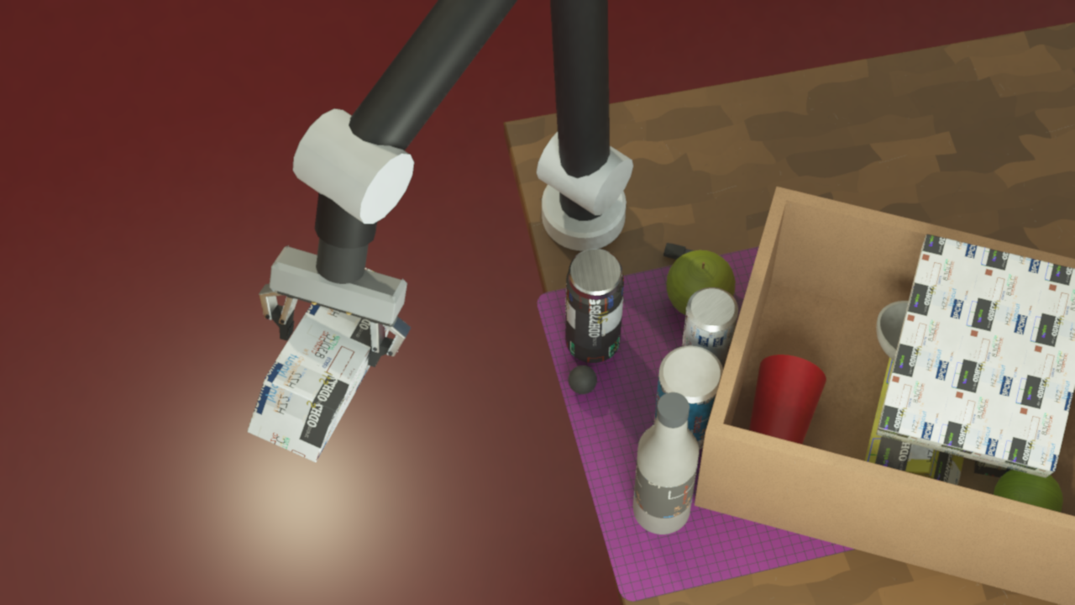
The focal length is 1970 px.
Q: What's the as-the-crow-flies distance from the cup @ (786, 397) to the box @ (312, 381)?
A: 0.53 metres
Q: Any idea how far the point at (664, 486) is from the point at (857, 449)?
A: 0.26 metres
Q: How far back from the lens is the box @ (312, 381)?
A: 1.78 metres
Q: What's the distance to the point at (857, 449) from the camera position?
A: 2.09 metres
